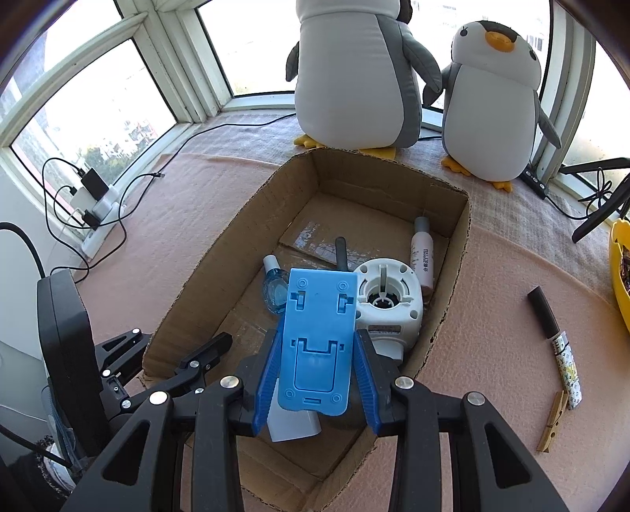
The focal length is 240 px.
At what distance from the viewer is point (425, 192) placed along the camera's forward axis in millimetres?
192

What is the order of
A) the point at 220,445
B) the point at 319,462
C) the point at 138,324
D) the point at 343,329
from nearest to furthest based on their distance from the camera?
1. the point at 220,445
2. the point at 343,329
3. the point at 319,462
4. the point at 138,324

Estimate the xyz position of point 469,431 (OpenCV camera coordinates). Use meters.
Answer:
(0.046, 0.047, 0.050)

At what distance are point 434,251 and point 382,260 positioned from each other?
0.255ft

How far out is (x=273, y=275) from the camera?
214 mm

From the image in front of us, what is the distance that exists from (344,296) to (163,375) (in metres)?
0.170

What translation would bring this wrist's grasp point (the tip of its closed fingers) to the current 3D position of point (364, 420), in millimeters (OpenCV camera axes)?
(34, 72, 25)

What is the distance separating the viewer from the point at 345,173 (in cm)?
23.0

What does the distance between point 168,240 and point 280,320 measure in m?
0.238

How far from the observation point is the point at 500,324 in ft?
0.561

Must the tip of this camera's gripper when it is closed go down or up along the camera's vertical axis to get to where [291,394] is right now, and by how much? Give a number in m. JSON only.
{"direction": "down", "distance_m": 0.025}

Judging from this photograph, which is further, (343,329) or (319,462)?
(319,462)

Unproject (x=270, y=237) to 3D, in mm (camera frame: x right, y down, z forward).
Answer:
(-45, -36, 234)

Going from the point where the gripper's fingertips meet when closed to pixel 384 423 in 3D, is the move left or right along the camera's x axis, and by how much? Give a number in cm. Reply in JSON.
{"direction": "right", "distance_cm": 2.0}

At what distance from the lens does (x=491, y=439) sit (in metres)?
0.047

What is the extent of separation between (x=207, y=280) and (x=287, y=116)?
0.374 metres

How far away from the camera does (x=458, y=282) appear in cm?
19.7

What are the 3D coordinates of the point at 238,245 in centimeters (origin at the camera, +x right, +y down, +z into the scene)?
(-6.8, -2.4, 20.4)

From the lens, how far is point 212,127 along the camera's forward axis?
45.0 centimetres

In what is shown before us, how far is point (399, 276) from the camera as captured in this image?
0.524 feet

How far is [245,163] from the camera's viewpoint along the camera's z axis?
0.336 metres

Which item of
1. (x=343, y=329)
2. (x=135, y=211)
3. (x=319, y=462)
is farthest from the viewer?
(x=135, y=211)

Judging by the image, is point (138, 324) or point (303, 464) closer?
point (303, 464)

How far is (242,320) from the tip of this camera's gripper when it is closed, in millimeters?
110

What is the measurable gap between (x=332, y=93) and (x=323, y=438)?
349 mm

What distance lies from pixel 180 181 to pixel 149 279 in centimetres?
19.4

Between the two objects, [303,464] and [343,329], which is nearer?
[343,329]
